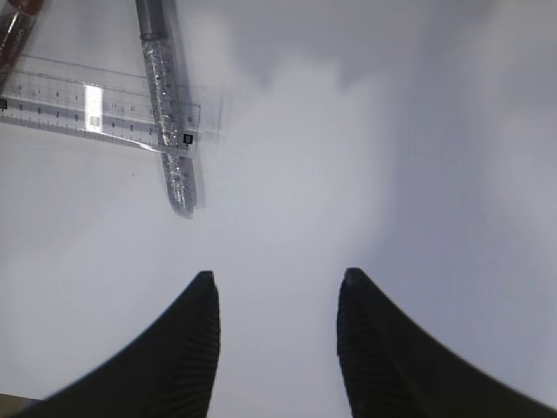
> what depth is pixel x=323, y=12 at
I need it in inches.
Estimated at 8.4 inches.
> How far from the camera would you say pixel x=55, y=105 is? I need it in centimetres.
23.2 centimetres from the camera.
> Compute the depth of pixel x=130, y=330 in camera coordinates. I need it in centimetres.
Its depth is about 29.1 centimetres.
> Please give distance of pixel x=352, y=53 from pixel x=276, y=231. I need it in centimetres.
Around 10.9 centimetres, point to point.
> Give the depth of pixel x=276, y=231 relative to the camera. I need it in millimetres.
It's about 257 millimetres away.
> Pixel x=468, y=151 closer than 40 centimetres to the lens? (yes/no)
yes
